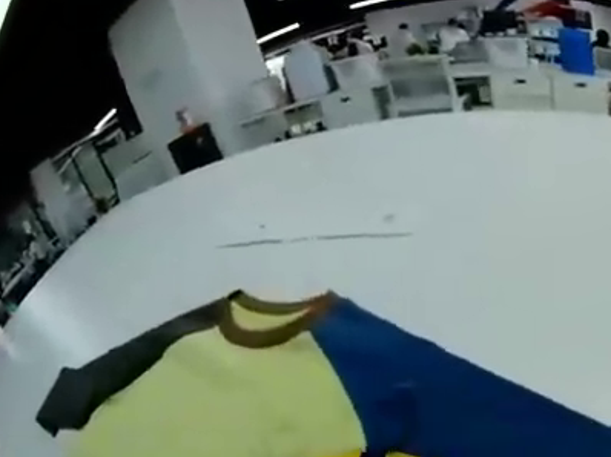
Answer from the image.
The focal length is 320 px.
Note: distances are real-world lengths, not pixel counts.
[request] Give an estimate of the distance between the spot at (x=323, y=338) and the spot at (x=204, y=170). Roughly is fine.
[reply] Roughly 3 feet.
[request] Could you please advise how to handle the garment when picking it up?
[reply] Grip the fabric gently and lift slowly
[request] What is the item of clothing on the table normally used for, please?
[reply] Wearing on the upper body
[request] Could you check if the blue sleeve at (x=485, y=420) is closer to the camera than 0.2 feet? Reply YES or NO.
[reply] NO
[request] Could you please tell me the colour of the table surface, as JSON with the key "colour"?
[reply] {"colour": "white"}
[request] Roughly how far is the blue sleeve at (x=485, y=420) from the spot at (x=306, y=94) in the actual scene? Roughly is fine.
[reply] ~8 feet
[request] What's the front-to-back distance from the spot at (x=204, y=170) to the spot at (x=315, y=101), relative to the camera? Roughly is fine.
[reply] Looks like 4 feet.
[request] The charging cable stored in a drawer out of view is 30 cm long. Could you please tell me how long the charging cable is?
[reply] 30 cm
